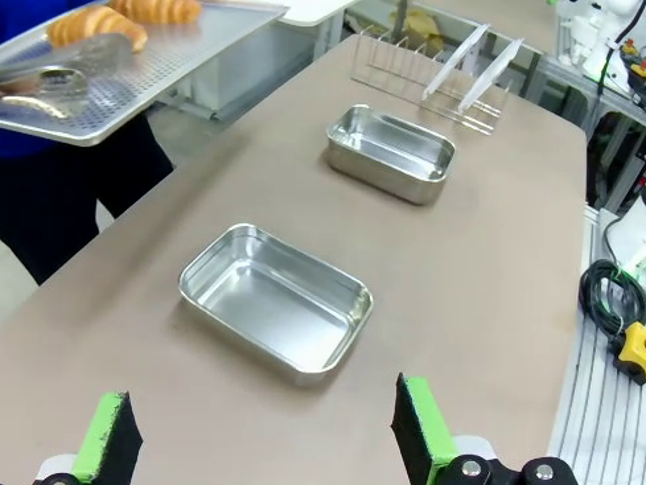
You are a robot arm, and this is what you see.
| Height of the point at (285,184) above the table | 0.0 in |
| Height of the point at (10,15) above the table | 9.9 in |
